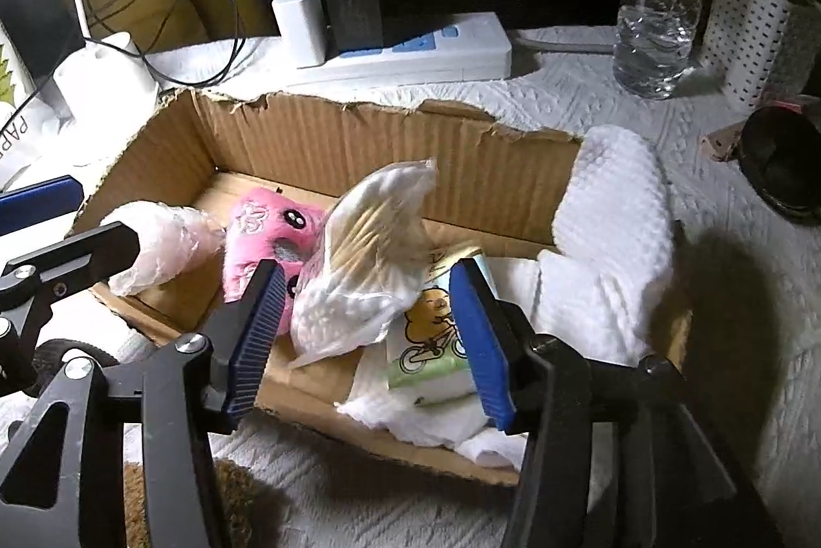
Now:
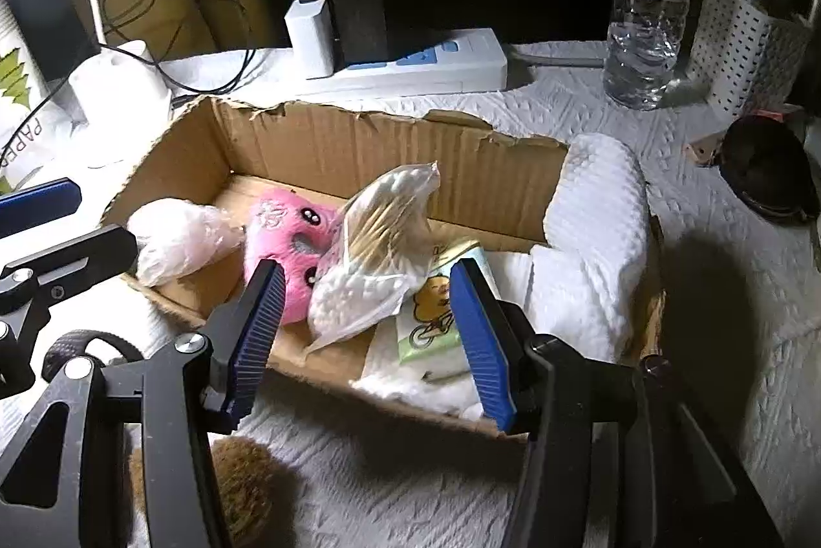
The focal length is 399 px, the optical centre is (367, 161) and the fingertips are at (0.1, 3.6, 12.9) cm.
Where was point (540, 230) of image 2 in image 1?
[549, 234]
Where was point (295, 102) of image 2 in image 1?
[278, 93]
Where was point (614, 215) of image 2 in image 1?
[634, 221]
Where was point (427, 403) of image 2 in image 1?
[418, 435]
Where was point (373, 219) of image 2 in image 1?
[360, 223]
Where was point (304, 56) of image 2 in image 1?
[294, 44]
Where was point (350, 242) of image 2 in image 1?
[334, 250]
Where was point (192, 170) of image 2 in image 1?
[172, 168]
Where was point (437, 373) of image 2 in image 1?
[430, 398]
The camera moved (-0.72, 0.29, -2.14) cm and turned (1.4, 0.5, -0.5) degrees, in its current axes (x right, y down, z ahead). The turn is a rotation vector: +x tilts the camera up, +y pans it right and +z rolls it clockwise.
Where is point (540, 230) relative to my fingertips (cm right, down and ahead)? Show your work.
Match in image 1: (549, 234)
Lens distortion: noticeable, but triangulation still works here
Corrected for the turn = (549, 234) rotated by (-1.4, -0.5, 0.5) degrees = (545, 245)
Disparity in y = 245 − 230 = 15 px
Pixels from centre = 245 − 161 = 84 px
Depth = (focal length × move down − pixels from centre × move ahead) ÷ disparity = (399 × 0.29 − 84 × (-2.14)) ÷ 15 = (115.71 − (-179.76)) ÷ 15 = 295.47 ÷ 15 = 19.7 cm
Right of the camera ≈ 9.3 cm
Down from the camera ≈ 3.7 cm
Offset = (right, down, depth) − fingertips = (9.3, 3.7, 19.7) − (0.1, 3.6, 12.9) = (9.2, 0.1, 6.8) cm
Would the fingertips close on that exact spot? no
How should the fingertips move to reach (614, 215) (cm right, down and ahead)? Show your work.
Match in image 1: (634, 221)
Lens distortion: too large to triangulate
Depth ≈ 13.2 cm
Right of the camera ≈ 9.6 cm
Down from the camera ≈ 2.1 cm
Offset = (right, down, depth) − fingertips = (9.6, 2.1, 13.2) − (0.1, 3.6, 12.9) = (9.5, -1.5, 0.3) cm
Would the fingertips close on that exact spot? no
